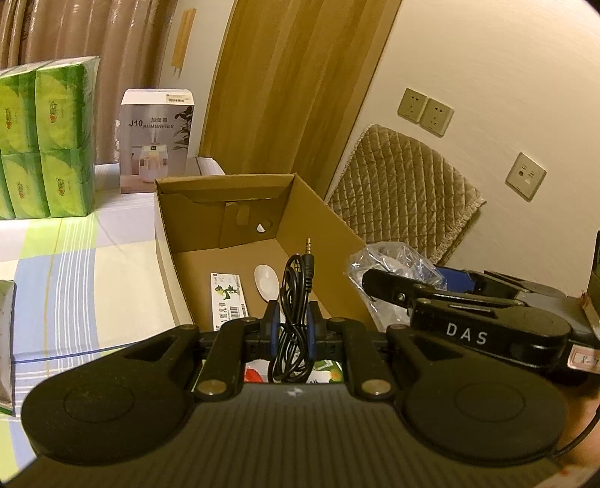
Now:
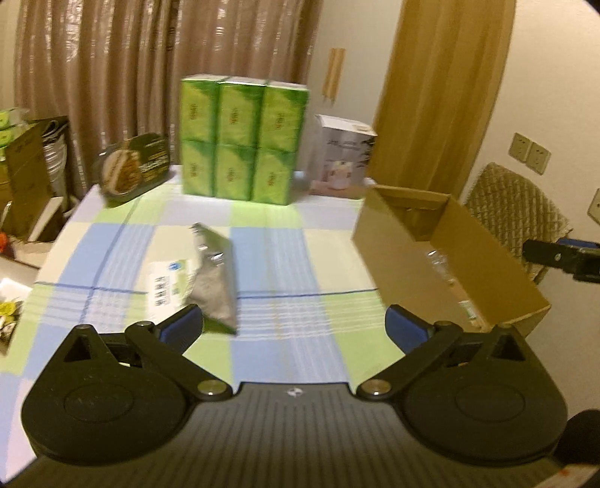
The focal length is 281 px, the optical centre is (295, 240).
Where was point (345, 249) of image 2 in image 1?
[144, 270]
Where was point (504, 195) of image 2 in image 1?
[391, 162]
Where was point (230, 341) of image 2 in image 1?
[9, 422]
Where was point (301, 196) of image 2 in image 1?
[109, 198]
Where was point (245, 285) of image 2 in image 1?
[20, 346]
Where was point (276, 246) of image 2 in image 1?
[59, 281]
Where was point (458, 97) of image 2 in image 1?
[329, 49]
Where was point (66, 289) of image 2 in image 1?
out of view
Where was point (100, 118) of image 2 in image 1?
out of view
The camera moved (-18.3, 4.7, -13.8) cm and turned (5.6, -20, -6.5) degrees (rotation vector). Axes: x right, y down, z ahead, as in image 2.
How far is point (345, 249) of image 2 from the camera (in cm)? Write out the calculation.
In image 1: (144, 270)
Lens distortion: too large to triangulate
Estimated depth ≈ 54.0 cm
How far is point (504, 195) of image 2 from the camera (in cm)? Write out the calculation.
In image 1: (391, 162)
Lens distortion: too large to triangulate
Estimated depth ≈ 74.5 cm
